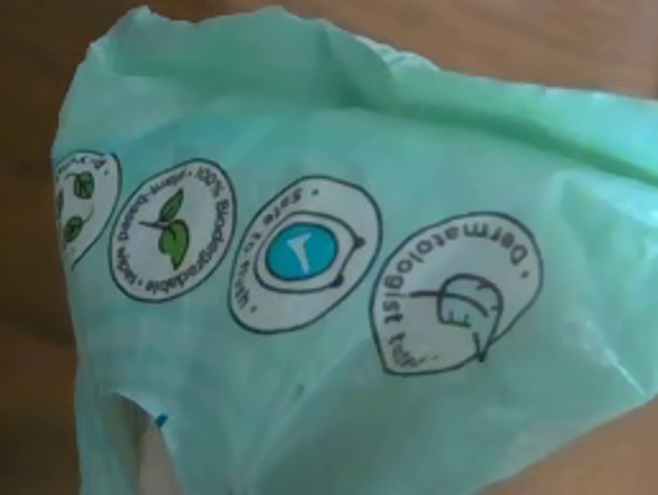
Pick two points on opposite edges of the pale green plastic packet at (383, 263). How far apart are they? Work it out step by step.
True span ≈ 6.4 cm
Edge pixels: (185, 24), (544, 456)
Span in pixels = √((544 - 185)² + (456 - 24)²) = 562 px
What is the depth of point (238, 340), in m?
0.08
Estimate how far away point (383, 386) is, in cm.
7.8
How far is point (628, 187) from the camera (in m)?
0.08
